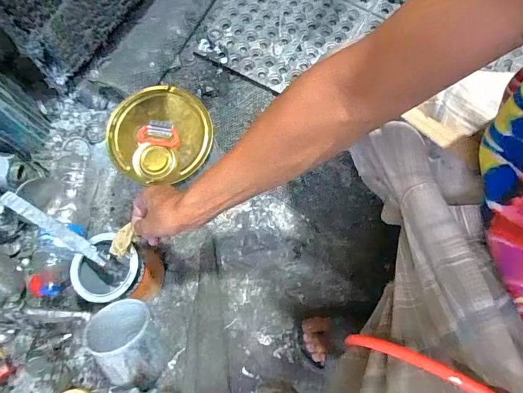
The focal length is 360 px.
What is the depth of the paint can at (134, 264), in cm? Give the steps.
Edge pixels: (69, 267), (164, 267)
Real span: about 16.7 cm
Span in pixels = 164 - 69 = 95 px
Depth = focal length * real span / span in pixels = 360 * 16.7 / 95 = 63.3 cm
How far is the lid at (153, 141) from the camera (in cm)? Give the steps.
Edge pixels: (105, 135), (214, 135)
Real span: about 17.0 cm
Span in pixels = 214 - 105 = 109 px
Depth = focal length * real span / span in pixels = 360 * 17.0 / 109 = 56.1 cm
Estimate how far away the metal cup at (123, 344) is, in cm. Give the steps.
Edge pixels: (124, 299), (124, 386)
Real span: about 11.4 cm
Span in pixels = 386 - 299 = 87 px
Depth = focal length * real span / span in pixels = 360 * 11.4 / 87 = 47.2 cm
